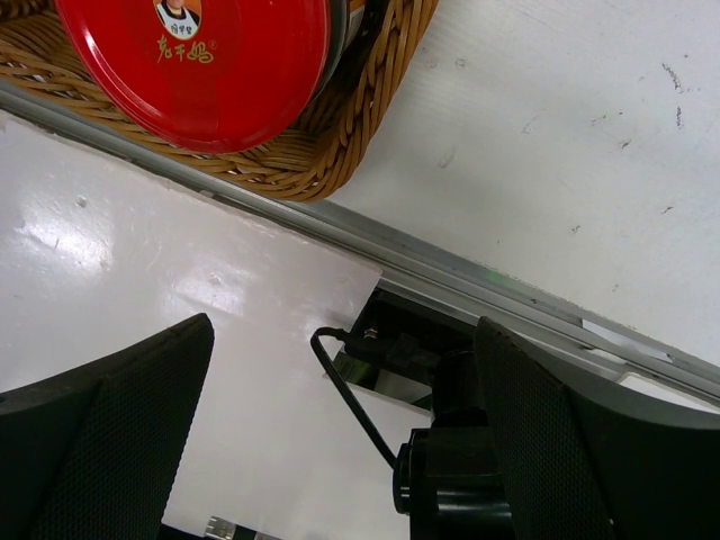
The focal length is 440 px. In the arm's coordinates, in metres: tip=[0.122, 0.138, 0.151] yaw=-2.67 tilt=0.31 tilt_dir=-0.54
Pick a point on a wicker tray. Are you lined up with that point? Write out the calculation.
Wicker tray: at (311, 160)
Spot straight below the gripper: (391, 165)
Gap right in the picture ≈ -0.037 m
Gap up in the picture ≈ 0.019 m
Picture right, in the arm's axes = (cos(yaw), sin(yaw)) = (cos(-2.67), sin(-2.67)) = (-0.891, -0.454)
Picture up, in the arm's axes = (-sin(yaw), cos(yaw)) = (0.454, -0.891)
Move = gap right × picture right + gap up × picture up = -0.037 × (-0.891, -0.454) + 0.019 × (0.454, -0.891) = (0.042, 0.000) m
Target = tip + move = (0.122, 0.138) + (0.042, 0.000) = (0.164, 0.138) m
Distance to move = √(0.042² + 0.000²) = 0.042 m
Lined up (within 0.02 m)? 0.042 ≥ 0.02, so no
